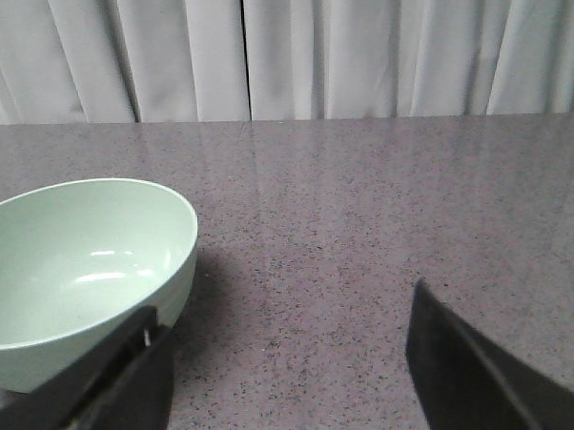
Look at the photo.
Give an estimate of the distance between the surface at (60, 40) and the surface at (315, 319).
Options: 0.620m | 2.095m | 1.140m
0.620m

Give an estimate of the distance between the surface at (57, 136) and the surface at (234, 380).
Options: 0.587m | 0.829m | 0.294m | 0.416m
0.587m

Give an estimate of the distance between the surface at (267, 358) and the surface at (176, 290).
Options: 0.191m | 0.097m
0.097m

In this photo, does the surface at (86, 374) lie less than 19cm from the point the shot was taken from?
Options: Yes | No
Yes

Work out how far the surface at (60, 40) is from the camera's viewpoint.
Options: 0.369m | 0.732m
0.732m

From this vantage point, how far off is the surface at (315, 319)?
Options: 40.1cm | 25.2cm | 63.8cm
40.1cm

